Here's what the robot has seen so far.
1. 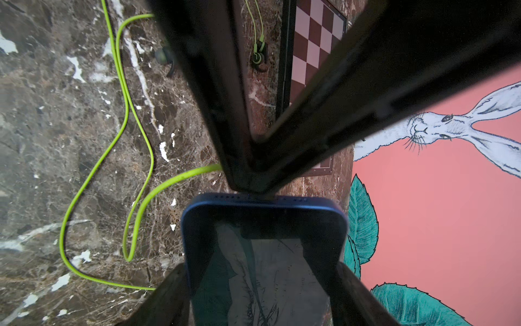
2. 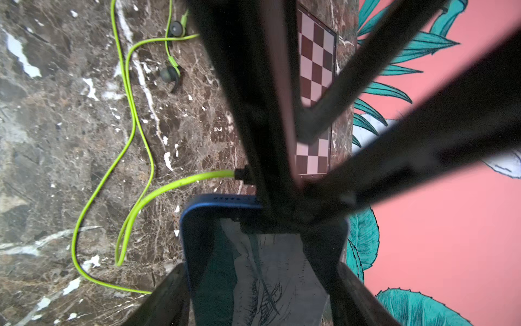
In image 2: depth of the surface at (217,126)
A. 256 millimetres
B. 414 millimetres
A
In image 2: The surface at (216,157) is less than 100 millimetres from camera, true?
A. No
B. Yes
A
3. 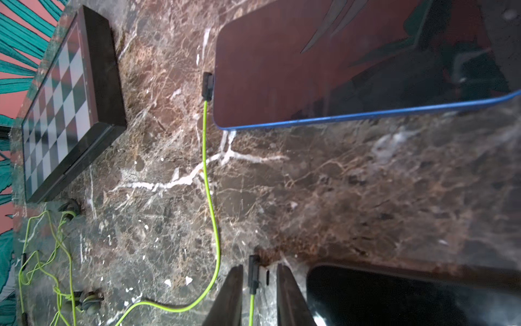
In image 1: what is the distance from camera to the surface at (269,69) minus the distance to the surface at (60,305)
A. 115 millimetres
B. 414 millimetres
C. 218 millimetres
A
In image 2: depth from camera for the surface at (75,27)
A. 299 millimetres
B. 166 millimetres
B
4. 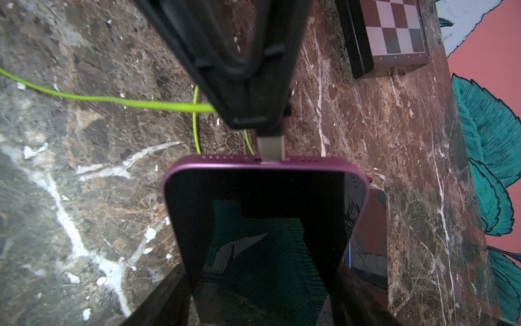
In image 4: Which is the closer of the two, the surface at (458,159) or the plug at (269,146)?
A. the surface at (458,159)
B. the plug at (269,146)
B
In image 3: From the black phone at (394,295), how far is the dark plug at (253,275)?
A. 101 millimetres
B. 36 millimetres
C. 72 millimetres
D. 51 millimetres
C
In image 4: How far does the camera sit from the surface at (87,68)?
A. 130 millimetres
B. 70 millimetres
A
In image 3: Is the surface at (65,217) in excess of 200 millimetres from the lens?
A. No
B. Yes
B
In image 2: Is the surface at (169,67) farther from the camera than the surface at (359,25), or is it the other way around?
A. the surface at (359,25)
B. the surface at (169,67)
A
